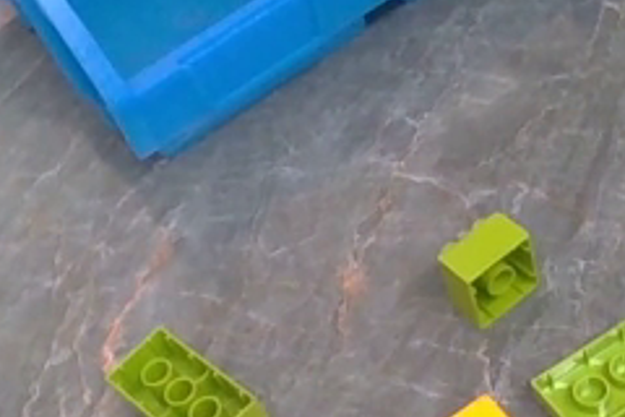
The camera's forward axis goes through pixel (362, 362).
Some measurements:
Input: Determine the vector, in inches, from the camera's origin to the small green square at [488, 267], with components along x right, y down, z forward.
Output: 1.9, -1.4, 15.3
